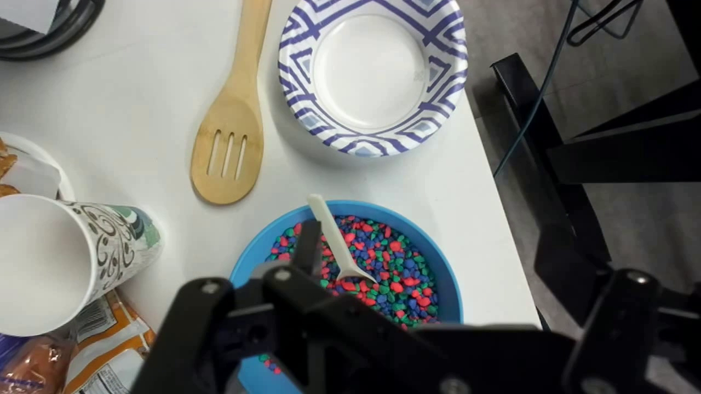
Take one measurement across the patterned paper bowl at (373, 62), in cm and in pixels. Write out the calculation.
True size ≈ 14.7 cm
Opposite edges: (279, 78), (465, 78)
Size in the image = 465 − 279 = 186 px
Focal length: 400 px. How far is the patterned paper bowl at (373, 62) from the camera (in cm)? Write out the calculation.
Depth = focal length × true size / size in the image = 400 × 14.7 / 186 = 31.6 cm
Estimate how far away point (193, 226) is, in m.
0.358
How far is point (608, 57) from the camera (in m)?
1.198
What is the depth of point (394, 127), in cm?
34.5
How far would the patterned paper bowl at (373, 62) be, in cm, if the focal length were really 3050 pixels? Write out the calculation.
Depth = focal length × true size / size in the image = 3050 × 14.7 / 186 = 241.0 cm
